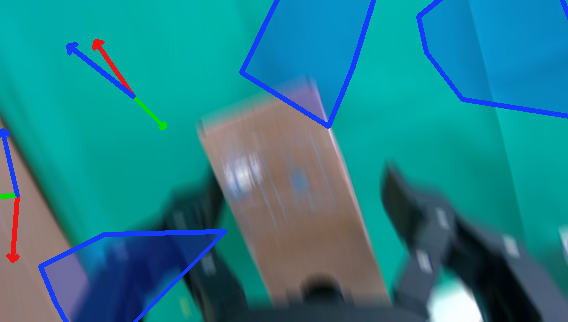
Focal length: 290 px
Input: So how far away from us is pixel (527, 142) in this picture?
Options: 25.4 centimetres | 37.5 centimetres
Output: 37.5 centimetres
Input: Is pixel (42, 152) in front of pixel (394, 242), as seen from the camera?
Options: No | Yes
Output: Yes
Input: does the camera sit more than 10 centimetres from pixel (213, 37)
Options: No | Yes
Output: Yes
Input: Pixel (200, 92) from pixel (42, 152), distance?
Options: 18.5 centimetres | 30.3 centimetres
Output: 18.5 centimetres
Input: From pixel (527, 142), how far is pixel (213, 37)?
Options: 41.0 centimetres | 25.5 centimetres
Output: 41.0 centimetres
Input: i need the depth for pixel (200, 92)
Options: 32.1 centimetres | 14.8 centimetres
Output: 32.1 centimetres
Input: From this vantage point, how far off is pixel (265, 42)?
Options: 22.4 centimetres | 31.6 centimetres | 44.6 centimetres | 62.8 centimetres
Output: 31.6 centimetres
